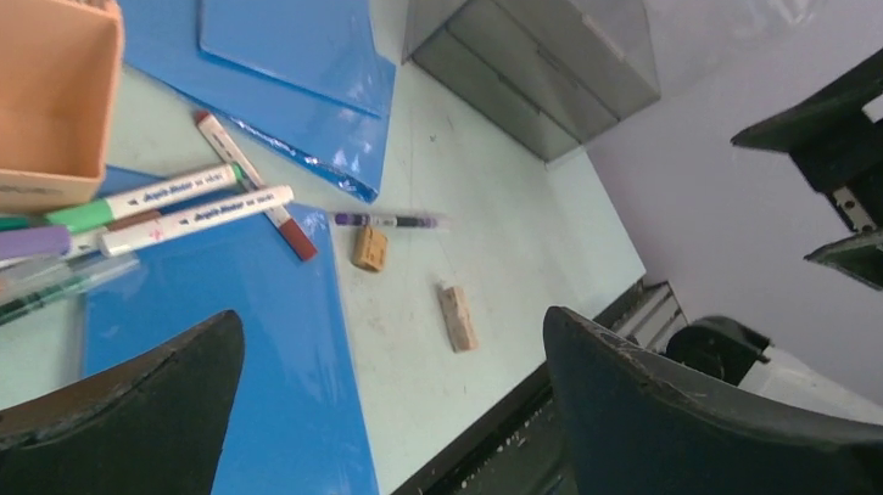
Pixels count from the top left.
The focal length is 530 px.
How far forward of the tool tip is the smaller tan block at pixel column 369, row 251, along the tool axis? Reply in plain English. Answer: That'd be 175 mm.
find the forward offset of the blue folder at pixel column 295, row 455 from the fingertips along the approach axis
Reply in plain English. Answer: Approx. 20 mm.
Q: lateral offset of the blue folder at pixel column 295, row 455 from the end effector's fingertips. Reply in plain English. Answer: I'd say 56 mm left.
Am I to the right of the smaller tan block at pixel column 369, row 251, meaning I should slide left? Answer: Yes.
